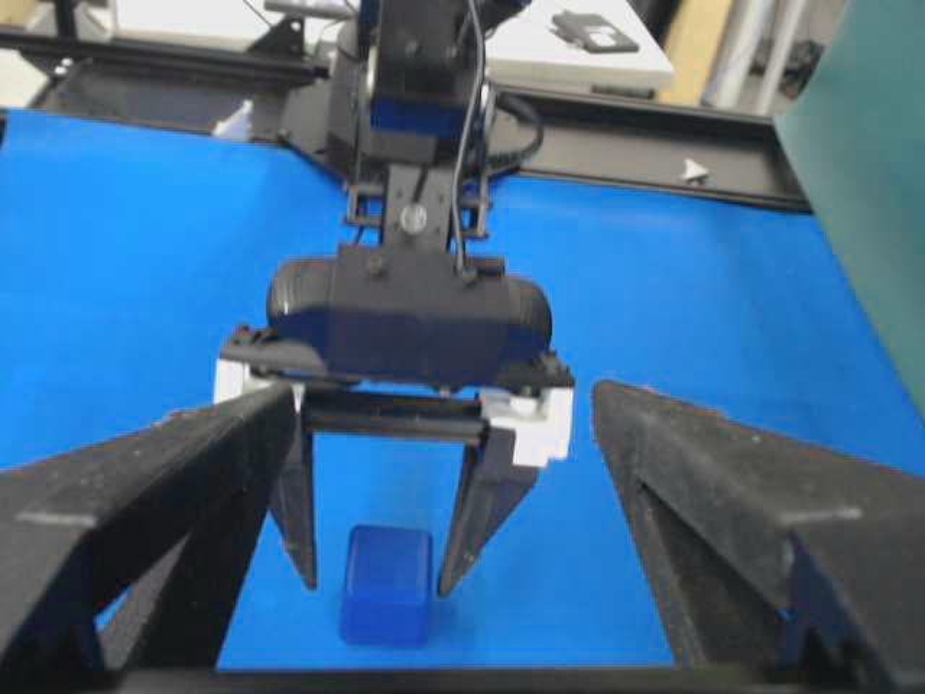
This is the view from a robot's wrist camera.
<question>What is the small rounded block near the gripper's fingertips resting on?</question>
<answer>The block is on a bright blue surface.</answer>
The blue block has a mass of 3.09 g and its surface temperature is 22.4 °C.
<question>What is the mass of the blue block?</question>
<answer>3.09 g</answer>
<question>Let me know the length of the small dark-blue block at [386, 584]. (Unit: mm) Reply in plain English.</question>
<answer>Looks like 55 mm.</answer>
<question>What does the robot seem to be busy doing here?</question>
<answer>It seems to be reaching for a small object to pick it up.</answer>
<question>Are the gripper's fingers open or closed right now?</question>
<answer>Open</answer>
